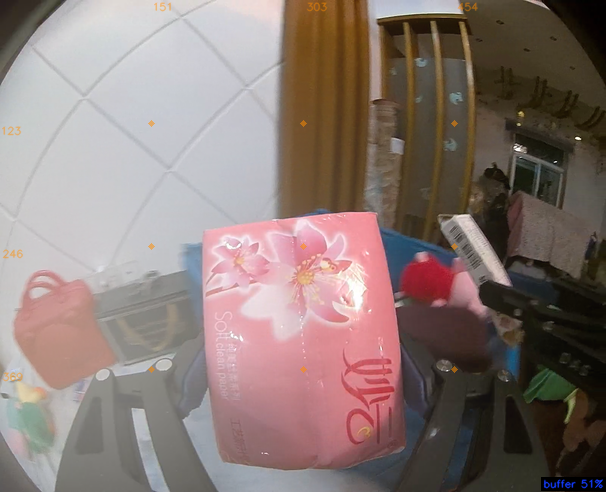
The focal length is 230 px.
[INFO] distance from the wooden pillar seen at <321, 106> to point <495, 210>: 325.1 cm
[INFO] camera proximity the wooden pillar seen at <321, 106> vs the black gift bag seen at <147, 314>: the black gift bag
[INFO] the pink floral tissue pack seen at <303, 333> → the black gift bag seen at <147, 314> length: 50.1 cm
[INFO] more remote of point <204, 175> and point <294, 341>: point <204, 175>
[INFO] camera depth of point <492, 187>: 247.0 cm
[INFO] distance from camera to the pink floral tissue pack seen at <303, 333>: 8.4 cm
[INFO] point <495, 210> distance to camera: 248.2 cm
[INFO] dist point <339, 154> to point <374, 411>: 99.7 cm
